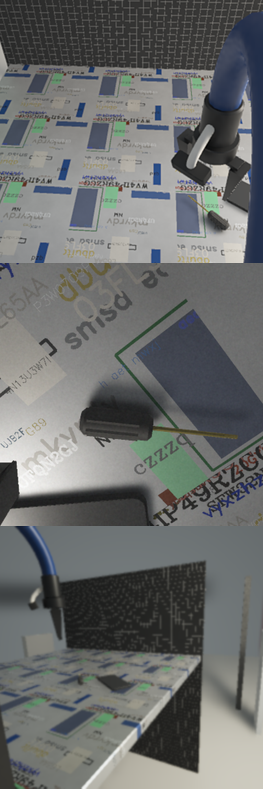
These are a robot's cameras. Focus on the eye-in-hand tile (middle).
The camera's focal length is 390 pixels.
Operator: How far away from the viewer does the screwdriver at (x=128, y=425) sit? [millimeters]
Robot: Maybe 279 mm.
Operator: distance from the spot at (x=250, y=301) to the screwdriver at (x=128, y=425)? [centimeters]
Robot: It's about 12.1 cm.
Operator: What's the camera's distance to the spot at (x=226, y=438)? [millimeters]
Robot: 301 mm.
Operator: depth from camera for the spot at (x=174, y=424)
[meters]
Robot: 0.299 m, roughly.
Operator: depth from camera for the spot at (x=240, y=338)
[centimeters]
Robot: The depth is 27.3 cm.
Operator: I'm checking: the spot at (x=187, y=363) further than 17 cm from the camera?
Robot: Yes
